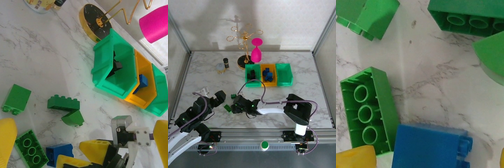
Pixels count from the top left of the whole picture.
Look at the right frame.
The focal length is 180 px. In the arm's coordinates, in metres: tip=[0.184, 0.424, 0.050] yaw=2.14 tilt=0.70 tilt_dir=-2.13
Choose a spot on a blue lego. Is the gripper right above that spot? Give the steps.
Blue lego: at (428, 156)
Spot straight below the gripper: (441, 154)
Offset right in the image ≈ -0.008 m
Offset up in the image ≈ -0.001 m
Image right, in the arm's axes = (cos(yaw), sin(yaw)) = (cos(2.14), sin(2.14)) = (-0.539, 0.842)
Image up, in the arm's axes = (-sin(yaw), cos(yaw)) = (-0.842, -0.539)
Move = offset right × image right + offset up × image up = -0.008 × (-0.539, 0.842) + (-0.001) × (-0.842, -0.539) = (0.005, -0.006) m
Target = tip + move = (0.184, 0.424) + (0.005, -0.006) = (0.189, 0.418) m
Length of the move = √(0.005² + (-0.006)²) = 0.008 m
Lined up (within 0.02 m)? 0.008 < 0.02, so yes
